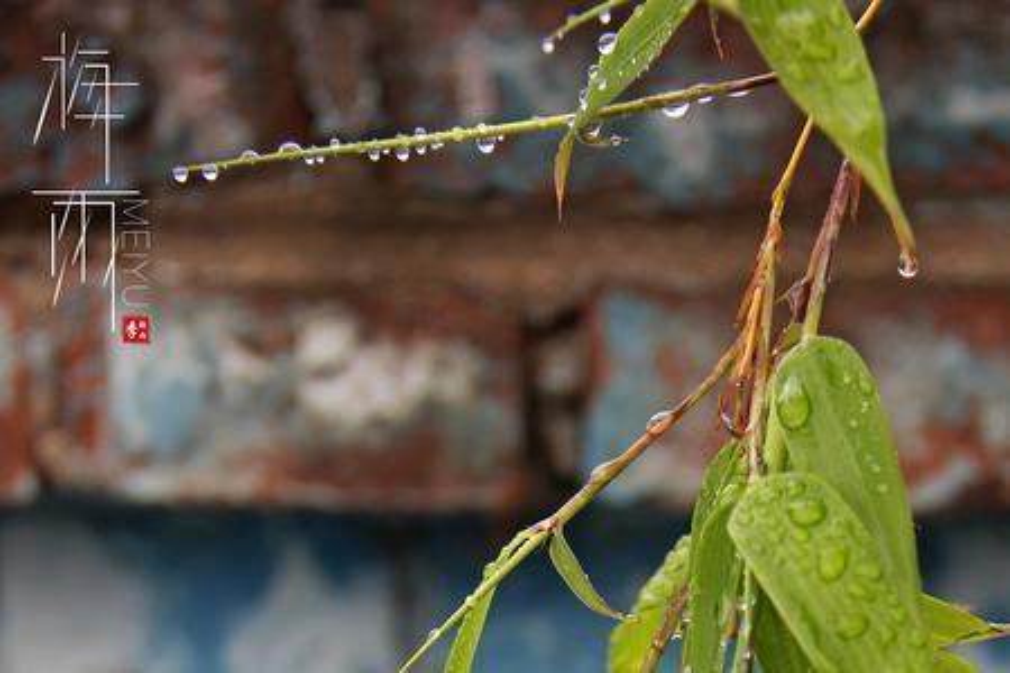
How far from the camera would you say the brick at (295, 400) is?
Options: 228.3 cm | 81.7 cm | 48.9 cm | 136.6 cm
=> 81.7 cm
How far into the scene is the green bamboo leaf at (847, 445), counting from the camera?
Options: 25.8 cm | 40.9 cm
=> 40.9 cm
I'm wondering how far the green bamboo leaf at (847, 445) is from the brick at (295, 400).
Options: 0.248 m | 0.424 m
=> 0.424 m
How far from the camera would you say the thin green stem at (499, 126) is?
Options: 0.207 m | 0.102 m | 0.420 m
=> 0.420 m
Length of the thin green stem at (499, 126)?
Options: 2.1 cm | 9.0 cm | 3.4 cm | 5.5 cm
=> 9.0 cm
